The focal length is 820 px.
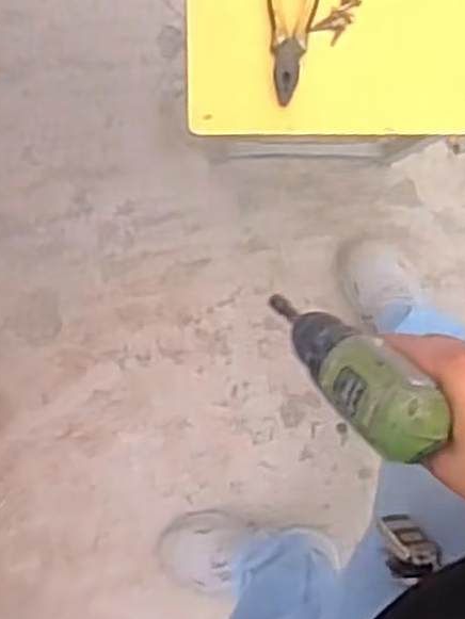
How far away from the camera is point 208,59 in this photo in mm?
870

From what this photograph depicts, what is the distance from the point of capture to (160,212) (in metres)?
1.273

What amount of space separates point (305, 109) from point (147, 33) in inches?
18.97

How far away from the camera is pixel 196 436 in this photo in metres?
1.307

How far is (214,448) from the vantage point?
1311 mm

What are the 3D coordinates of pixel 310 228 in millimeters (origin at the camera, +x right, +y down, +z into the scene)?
(125, -130, 1289)

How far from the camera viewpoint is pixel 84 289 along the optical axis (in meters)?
1.282

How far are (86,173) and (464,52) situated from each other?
62.5 centimetres

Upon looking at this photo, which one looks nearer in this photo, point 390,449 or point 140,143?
point 390,449

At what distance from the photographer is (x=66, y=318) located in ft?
4.223

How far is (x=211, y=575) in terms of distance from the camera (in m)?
1.278

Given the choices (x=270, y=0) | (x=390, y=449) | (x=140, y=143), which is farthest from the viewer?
(x=140, y=143)

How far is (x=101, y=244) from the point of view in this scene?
127.5 centimetres

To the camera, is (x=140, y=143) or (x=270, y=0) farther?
(x=140, y=143)

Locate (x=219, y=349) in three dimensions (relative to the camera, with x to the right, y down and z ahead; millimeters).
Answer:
(-20, 60, 1298)

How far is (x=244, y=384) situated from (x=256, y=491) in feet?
0.544

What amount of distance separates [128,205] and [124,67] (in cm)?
21.6

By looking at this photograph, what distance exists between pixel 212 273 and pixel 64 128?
0.320 meters

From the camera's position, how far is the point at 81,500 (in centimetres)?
131.5

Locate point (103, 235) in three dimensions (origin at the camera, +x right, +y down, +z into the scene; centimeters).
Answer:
(-19.9, -11.7, 127.6)

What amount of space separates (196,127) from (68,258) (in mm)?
471

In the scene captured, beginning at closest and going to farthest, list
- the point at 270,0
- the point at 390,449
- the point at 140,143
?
the point at 390,449 → the point at 270,0 → the point at 140,143
